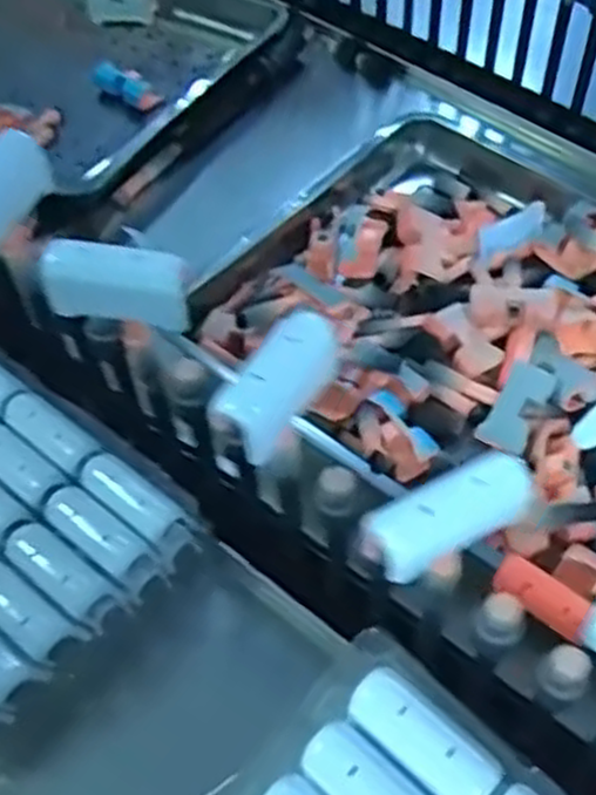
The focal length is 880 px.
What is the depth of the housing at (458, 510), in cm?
40.1
